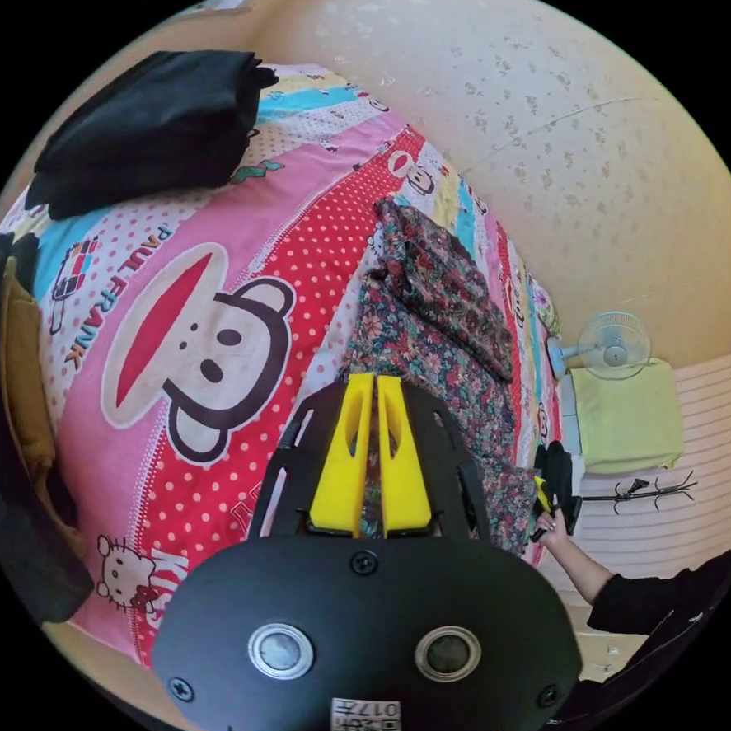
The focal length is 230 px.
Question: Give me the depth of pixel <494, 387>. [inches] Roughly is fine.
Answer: 20in

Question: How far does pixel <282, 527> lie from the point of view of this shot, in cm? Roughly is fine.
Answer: 5cm

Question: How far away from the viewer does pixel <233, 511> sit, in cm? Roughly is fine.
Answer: 17cm

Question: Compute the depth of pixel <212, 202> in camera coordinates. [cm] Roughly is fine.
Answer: 21cm

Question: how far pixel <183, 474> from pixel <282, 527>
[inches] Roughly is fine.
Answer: 7in

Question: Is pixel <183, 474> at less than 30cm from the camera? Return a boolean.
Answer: true

